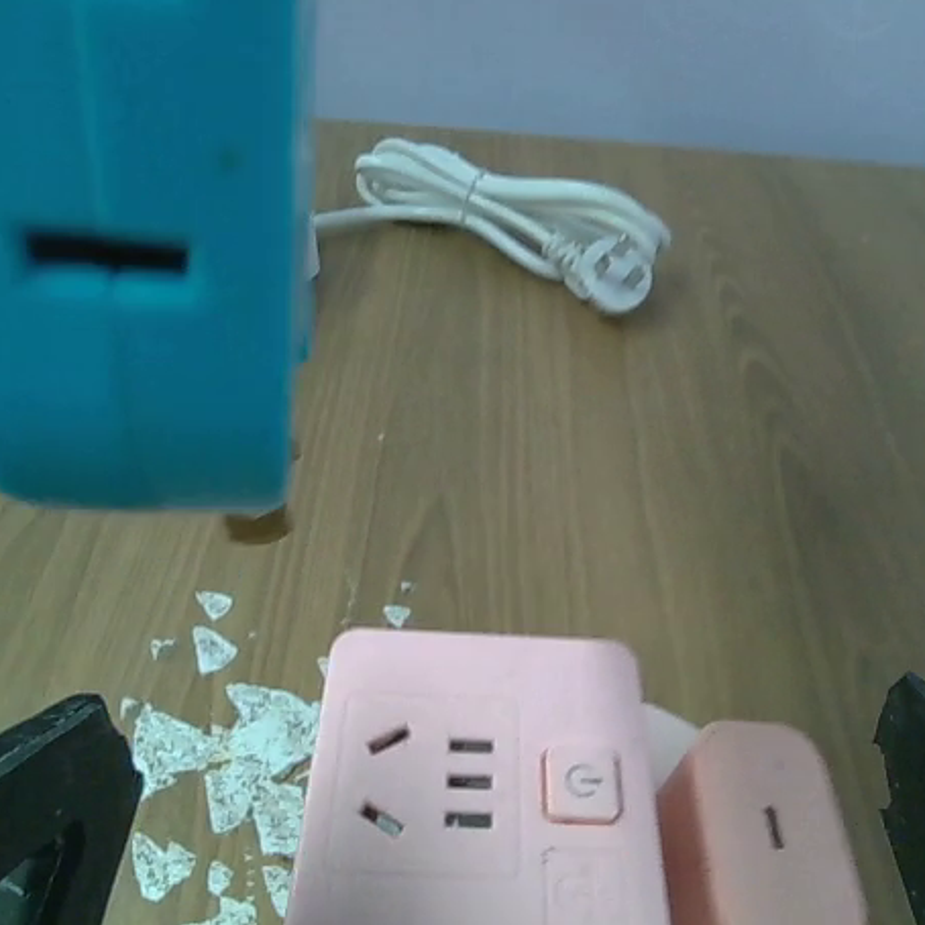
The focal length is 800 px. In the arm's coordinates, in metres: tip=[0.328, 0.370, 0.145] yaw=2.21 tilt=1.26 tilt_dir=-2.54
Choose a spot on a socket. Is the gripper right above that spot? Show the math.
Socket: at (475, 787)
Where the gripper would land: (476, 864)
Error right in the picture: about 0.000 m
Error up in the picture: about 0.013 m
Picture right, in the arm's axes = (cos(yaw), sin(yaw)) = (cos(2.21), sin(2.21)) = (-0.597, 0.803)
Picture up, in the arm's axes = (-sin(yaw), cos(yaw)) = (-0.803, -0.597)
Move = error right * picture right + error up * picture up = 0.000 * (-0.597, 0.803) + 0.013 * (-0.803, -0.597) = (-0.010, -0.008) m
New position = tip + move = (0.328, 0.370) + (-0.010, -0.008) = (0.318, 0.362) m
Distance to move = sqrt((-0.010)^2 + (-0.008)^2) = 0.013 m
Lined up (within 0.02 m)? 0.013 < 0.02, so yes
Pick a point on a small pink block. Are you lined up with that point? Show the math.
Small pink block: at (765, 838)
Where the gripper would land: (476, 864)
Error right in the picture: about 0.056 m
Error up in the picture: about 0.011 m
Picture right, in the arm's axes = (cos(yaw), sin(yaw)) = (cos(2.21), sin(2.21)) = (-0.597, 0.803)
Picture up, in the arm's axes = (-sin(yaw), cos(yaw)) = (-0.803, -0.597)
Move = error right * picture right + error up * picture up = 0.056 * (-0.597, 0.803) + 0.011 * (-0.803, -0.597) = (-0.042, 0.038) m
New position = tip + move = (0.328, 0.370) + (-0.042, 0.038) = (0.286, 0.408) m
Distance to move = sqrt((-0.042)^2 + 0.038^2) = 0.057 m
Lined up (within 0.02 m)? 0.057 >= 0.02, so no
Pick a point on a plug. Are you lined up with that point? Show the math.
Plug: at (612, 276)
Where the gripper would land: (476, 864)
Error right in the picture: about 0.062 m
Error up in the picture: about 0.273 m
Picture right, in the arm's axes = (cos(yaw), sin(yaw)) = (cos(2.21), sin(2.21)) = (-0.597, 0.803)
Picture up, in the arm's axes = (-sin(yaw), cos(yaw)) = (-0.803, -0.597)
Move = error right * picture right + error up * picture up = 0.062 * (-0.597, 0.803) + 0.273 * (-0.803, -0.597) = (-0.256, -0.113) m
New position = tip + move = (0.328, 0.370) + (-0.256, -0.113) = (0.072, 0.257) m
Distance to move = sqrt((-0.256)^2 + (-0.113)^2) = 0.280 m
Lined up (within 0.02 m)? 0.280 >= 0.02, so no
